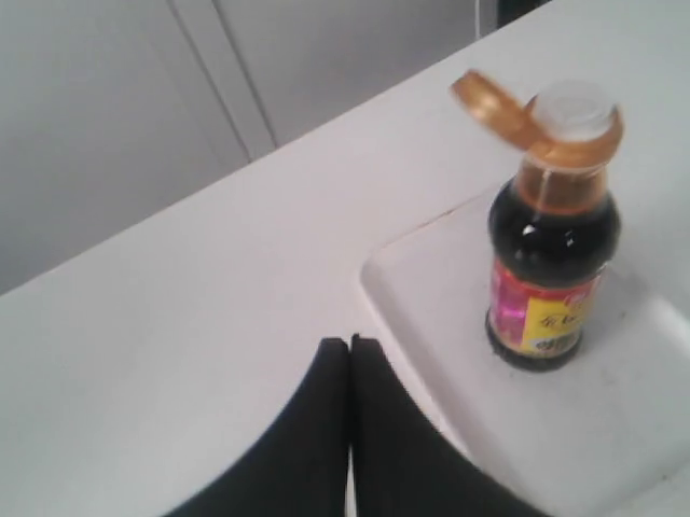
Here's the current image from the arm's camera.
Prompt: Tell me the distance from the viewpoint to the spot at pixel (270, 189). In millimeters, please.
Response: Maybe 568 millimeters.

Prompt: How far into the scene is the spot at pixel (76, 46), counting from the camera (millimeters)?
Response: Roughly 819 millimeters.

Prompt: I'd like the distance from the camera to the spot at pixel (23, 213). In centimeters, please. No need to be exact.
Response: 96 centimeters from the camera.

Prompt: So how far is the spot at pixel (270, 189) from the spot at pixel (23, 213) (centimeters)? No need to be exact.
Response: Around 63 centimeters.

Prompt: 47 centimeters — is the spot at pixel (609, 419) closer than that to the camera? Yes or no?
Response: Yes.

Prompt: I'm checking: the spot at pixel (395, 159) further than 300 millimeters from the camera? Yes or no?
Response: Yes.

